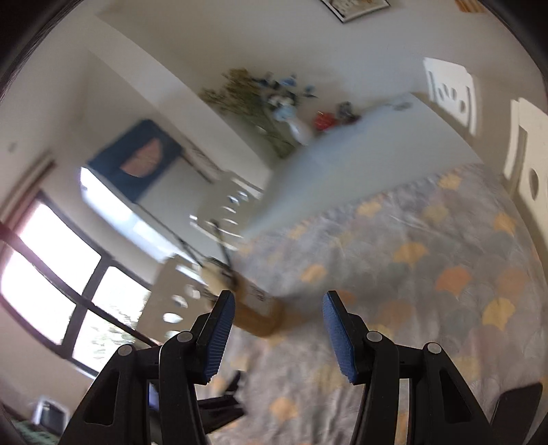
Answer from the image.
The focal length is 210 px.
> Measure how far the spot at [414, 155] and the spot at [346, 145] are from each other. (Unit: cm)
32 cm
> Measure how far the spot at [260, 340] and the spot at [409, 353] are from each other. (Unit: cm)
39 cm
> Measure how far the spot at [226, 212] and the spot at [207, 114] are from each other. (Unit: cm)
50 cm
